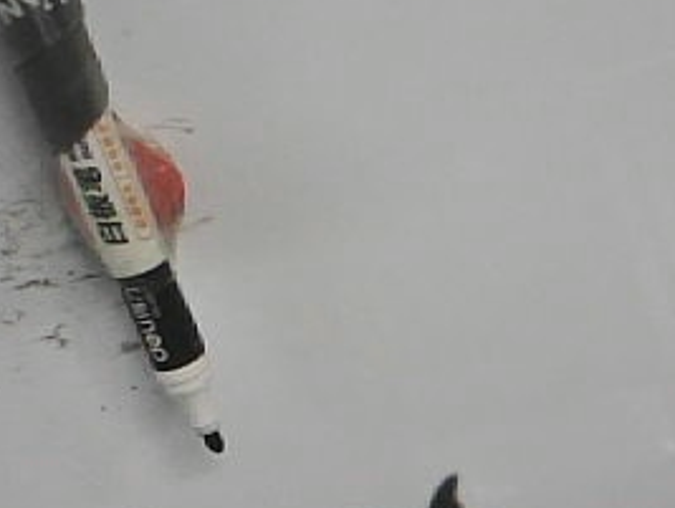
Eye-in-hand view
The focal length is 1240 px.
If you stretched a string from the surface at (x=251, y=319) straight to the surface at (x=198, y=44), how long would it be? I need it in inches. No need to be exact.
about 3 inches
camera to the surface at (x=673, y=382) distance pls
I need it in inches. No need to be exact.
about 15 inches
distance camera the surface at (x=198, y=44)
I need it in inches. No need to be exact.
about 13 inches
Is the surface at (x=249, y=160) more distant from the camera than 30 inches? Yes or no?
no
Camera distance of the surface at (x=21, y=362)? I need it in inches. No need to be exact.
about 13 inches
How far off is the surface at (x=251, y=319) from whoever took this picture? I need it in inches. No need to be exact.
about 14 inches
What depth would a depth sensor at the camera report for the surface at (x=380, y=344)? I need it in inches. No need to be exact.
about 14 inches
